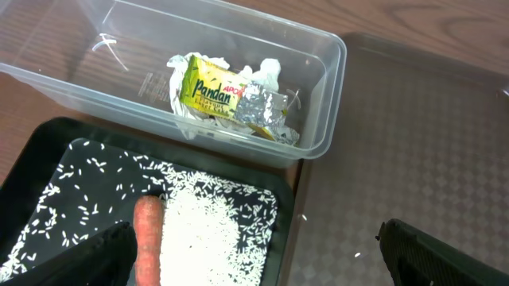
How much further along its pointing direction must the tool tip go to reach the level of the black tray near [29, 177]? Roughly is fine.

6 in

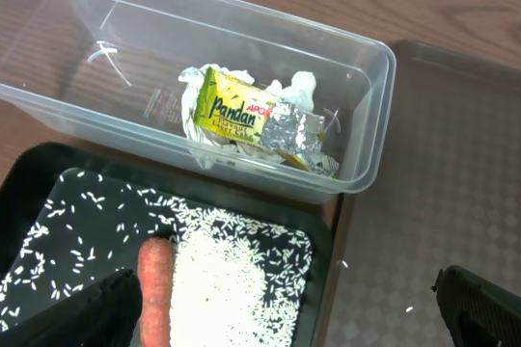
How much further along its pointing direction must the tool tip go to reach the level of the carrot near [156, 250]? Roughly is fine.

5 in

